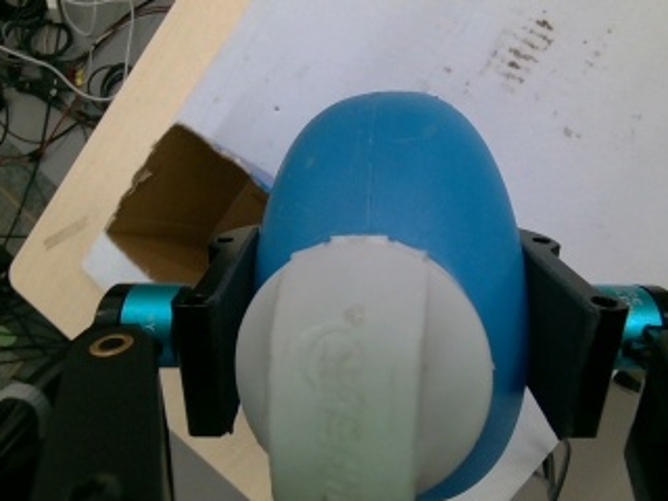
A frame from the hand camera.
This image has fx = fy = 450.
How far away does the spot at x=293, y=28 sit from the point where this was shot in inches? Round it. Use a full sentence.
The distance between the lens and the spot at x=293, y=28 is 18in.

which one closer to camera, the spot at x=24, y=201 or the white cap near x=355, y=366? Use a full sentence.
Out of the spot at x=24, y=201 and the white cap near x=355, y=366, closest to the camera is the white cap near x=355, y=366.

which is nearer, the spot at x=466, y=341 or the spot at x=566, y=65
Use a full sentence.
Looking at the spot at x=466, y=341 and the spot at x=566, y=65, the camera sits closer to the spot at x=466, y=341.

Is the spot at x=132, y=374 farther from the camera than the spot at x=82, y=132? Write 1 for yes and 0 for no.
0

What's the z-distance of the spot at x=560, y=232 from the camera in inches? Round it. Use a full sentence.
Relative to the camera, the spot at x=560, y=232 sits at a depth of 16in.

